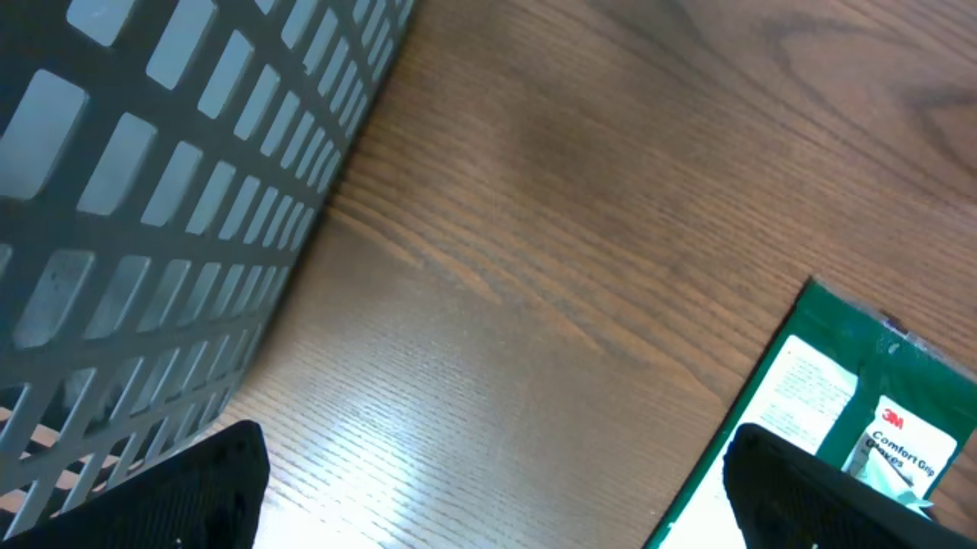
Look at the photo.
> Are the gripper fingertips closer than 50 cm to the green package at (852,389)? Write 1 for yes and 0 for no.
1
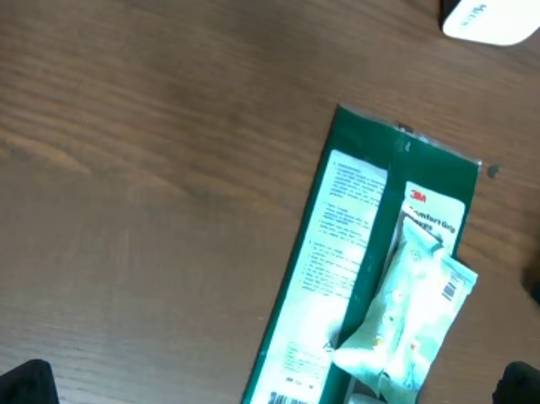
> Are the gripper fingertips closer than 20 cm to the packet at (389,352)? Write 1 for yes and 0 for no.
0
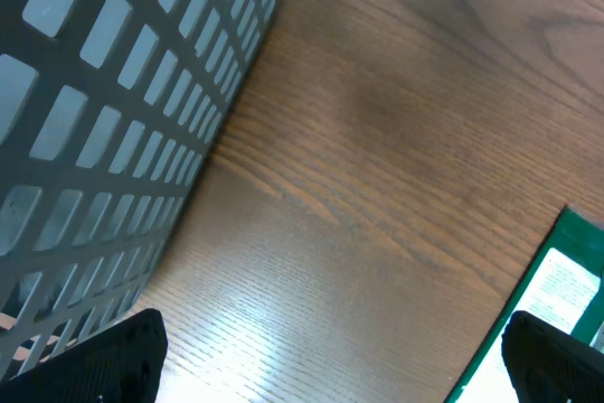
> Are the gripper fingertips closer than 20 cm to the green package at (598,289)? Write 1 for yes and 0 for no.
0
